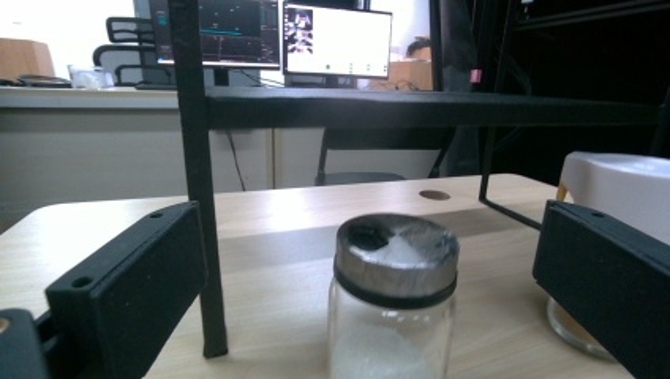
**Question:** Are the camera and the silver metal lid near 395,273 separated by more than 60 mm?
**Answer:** yep

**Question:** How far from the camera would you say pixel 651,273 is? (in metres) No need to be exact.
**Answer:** 0.06

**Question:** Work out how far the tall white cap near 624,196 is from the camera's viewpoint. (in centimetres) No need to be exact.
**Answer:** 23

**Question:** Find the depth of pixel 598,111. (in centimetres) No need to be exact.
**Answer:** 28

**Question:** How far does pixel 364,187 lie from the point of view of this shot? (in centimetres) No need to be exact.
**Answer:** 68

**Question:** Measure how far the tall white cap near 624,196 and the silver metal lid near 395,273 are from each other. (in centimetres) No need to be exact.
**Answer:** 20

